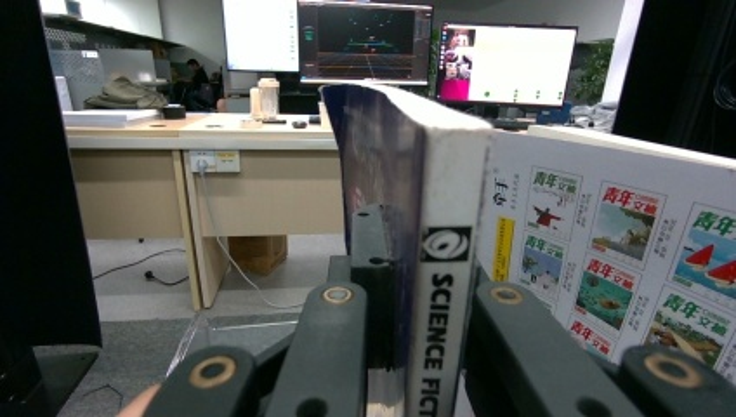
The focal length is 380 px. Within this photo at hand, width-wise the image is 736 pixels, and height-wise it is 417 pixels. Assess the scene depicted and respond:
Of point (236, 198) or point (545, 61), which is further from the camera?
point (545, 61)

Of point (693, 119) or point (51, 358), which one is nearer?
point (693, 119)

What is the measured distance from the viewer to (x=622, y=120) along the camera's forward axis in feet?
4.00

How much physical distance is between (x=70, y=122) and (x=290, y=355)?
5.358 feet

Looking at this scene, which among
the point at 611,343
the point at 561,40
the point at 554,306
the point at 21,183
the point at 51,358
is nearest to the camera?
the point at 611,343

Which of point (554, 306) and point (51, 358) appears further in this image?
point (51, 358)

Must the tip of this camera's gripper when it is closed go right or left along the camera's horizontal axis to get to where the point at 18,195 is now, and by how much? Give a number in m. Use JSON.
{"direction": "left", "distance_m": 0.882}

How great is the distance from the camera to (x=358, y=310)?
6.8 cm

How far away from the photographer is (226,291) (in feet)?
5.59

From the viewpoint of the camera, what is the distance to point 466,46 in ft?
5.37

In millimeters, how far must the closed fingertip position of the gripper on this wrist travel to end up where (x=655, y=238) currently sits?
115

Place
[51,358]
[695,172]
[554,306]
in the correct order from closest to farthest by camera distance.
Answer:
1. [695,172]
2. [554,306]
3. [51,358]

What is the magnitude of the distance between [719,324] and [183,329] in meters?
1.60

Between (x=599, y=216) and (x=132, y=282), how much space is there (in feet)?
6.58

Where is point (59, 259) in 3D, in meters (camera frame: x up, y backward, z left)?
(-0.139, -1.011, 0.831)

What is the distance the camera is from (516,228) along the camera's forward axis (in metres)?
0.21

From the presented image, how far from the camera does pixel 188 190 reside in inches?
54.03

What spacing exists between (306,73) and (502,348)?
173.5cm

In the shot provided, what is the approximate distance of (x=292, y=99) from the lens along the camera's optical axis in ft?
11.89

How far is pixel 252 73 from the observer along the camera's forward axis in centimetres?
373.6

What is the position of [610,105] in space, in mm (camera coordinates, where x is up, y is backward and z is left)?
(511, -1837, -1207)

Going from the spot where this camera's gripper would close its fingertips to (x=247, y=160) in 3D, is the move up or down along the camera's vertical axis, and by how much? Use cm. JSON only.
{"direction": "up", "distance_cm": 18.1}

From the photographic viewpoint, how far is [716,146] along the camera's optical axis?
1.11 meters

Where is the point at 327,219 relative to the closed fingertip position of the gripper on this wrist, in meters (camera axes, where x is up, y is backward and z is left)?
(-0.038, -1.398, 0.165)

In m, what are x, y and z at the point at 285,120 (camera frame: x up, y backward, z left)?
(0.366, -1.562, 0.333)

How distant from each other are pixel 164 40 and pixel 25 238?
191.25 inches

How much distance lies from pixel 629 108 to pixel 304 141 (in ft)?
3.56
